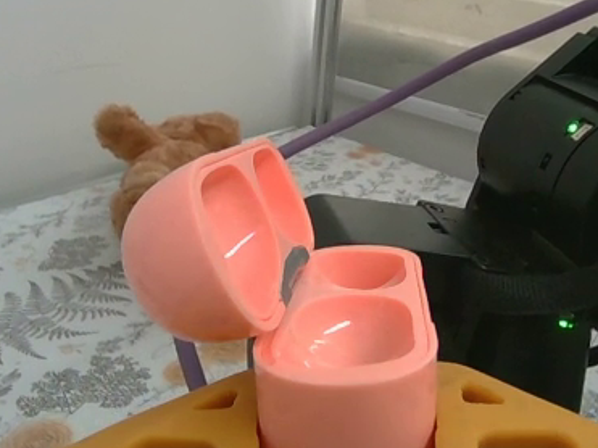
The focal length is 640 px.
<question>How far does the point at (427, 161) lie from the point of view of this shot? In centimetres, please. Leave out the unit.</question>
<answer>99.4</answer>
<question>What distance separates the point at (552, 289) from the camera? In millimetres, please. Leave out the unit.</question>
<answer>198</answer>
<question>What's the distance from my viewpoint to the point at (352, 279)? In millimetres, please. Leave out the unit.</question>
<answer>94</answer>
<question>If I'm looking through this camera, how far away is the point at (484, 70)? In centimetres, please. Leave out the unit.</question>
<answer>90.3</answer>
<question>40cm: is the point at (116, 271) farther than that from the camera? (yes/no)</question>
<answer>Yes</answer>
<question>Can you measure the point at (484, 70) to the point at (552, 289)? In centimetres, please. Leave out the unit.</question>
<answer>77.1</answer>
